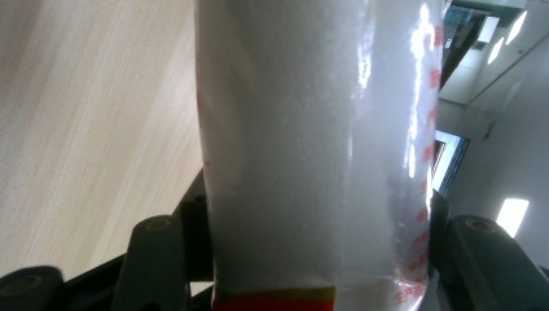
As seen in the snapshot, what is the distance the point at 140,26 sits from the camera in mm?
193

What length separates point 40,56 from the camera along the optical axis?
150 millimetres

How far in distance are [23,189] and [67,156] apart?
3.0 cm

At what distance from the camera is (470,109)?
3.743m

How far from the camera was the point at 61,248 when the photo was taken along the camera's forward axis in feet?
0.676

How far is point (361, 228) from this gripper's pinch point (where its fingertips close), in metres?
0.048

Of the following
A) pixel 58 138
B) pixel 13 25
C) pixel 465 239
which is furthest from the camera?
pixel 58 138

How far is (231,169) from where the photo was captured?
0.066 m

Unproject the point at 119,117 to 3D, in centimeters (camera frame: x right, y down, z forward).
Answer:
(-11.4, -2.8, 20.7)

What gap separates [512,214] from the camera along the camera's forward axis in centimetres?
290.5

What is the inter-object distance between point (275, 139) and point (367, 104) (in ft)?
0.070

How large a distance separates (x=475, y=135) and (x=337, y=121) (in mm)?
4351

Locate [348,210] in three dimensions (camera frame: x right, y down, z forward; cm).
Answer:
(1.7, 1.3, 6.5)

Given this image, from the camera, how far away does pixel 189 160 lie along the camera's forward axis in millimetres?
306

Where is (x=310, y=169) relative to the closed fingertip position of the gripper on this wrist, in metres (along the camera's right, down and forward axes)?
(-0.001, -0.004, -0.050)

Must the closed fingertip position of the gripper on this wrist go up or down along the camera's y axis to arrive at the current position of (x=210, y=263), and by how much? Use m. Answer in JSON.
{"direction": "down", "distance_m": 0.022}

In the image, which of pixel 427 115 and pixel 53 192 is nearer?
pixel 427 115

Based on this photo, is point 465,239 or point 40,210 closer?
point 465,239

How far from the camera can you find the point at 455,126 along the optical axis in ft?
12.594

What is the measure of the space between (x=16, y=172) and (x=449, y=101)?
4496 millimetres

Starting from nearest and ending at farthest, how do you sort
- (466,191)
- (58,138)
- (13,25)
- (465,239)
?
(465,239) < (13,25) < (58,138) < (466,191)

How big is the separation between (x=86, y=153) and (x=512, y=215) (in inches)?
149.96

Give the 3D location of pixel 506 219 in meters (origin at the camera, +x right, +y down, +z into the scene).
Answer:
(2.447, 0.676, 2.933)

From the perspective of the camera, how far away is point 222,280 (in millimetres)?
71

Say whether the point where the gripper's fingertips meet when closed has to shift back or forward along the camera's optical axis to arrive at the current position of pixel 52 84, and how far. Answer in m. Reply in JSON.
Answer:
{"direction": "forward", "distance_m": 0.047}

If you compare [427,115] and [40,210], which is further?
[40,210]
